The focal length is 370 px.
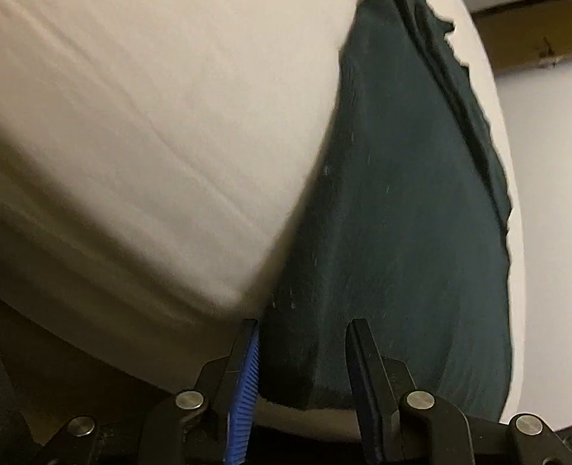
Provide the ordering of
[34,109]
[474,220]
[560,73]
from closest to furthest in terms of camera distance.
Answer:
[34,109], [474,220], [560,73]

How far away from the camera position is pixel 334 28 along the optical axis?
199 millimetres

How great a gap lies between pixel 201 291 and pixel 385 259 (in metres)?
0.103

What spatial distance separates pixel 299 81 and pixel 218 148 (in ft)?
0.200

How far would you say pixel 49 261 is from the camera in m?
0.105

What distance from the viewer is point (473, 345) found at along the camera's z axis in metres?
0.292

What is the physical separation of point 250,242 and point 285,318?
29 millimetres

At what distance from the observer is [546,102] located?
1822 mm

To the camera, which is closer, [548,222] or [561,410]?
[561,410]

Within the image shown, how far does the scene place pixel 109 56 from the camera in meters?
0.087

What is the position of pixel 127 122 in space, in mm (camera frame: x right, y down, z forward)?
(-45, -31, 95)

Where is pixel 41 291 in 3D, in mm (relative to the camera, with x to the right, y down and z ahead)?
(-95, 22, 118)

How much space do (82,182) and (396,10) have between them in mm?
296

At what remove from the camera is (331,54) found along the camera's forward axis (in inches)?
7.34

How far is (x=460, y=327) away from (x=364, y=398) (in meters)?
0.226

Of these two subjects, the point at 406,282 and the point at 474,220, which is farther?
the point at 474,220

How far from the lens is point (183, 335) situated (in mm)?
130

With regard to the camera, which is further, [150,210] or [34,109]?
[150,210]

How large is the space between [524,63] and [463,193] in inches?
97.38

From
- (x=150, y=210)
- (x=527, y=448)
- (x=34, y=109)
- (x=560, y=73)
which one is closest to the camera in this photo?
(x=527, y=448)

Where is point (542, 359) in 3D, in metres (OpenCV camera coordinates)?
(1.126, 0.560, 1.263)

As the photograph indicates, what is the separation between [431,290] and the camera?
0.227 metres

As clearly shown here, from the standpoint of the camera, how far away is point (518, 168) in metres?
1.763
